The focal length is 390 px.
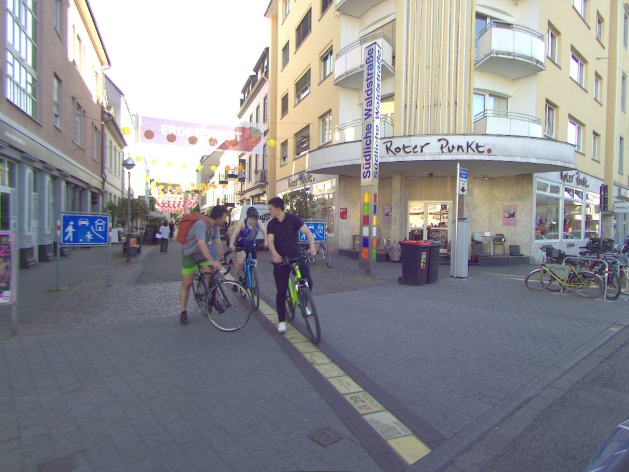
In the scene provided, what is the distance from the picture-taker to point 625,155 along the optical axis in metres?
26.0

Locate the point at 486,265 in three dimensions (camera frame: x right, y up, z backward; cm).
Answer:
(621, -101, -1401)

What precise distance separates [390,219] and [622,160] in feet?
64.0

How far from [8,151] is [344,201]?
11.8 meters

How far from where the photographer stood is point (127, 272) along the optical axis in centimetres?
1062

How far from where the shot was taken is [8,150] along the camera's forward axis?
10306 mm

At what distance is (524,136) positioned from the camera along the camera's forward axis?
12.9 metres

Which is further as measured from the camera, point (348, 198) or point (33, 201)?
point (348, 198)

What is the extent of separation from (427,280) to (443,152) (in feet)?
16.8

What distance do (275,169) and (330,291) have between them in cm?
2271

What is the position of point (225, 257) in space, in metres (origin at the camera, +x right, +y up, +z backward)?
(-1.21, -0.28, -5.29)

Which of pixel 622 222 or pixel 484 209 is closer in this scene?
pixel 484 209

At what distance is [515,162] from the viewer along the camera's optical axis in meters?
13.8

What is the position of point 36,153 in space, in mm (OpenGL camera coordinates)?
(-8634, 2475, -12186)

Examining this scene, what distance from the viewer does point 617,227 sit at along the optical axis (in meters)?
24.6

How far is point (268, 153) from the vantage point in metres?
29.7

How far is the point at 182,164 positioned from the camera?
27.4 meters

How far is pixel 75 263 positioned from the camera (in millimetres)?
12306

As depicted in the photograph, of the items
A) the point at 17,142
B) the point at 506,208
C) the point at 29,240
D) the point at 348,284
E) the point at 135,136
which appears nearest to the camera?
the point at 348,284

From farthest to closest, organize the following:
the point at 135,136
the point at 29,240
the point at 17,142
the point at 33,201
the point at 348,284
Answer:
1. the point at 135,136
2. the point at 33,201
3. the point at 29,240
4. the point at 17,142
5. the point at 348,284

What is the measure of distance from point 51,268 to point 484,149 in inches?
536

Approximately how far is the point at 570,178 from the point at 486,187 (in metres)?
4.81
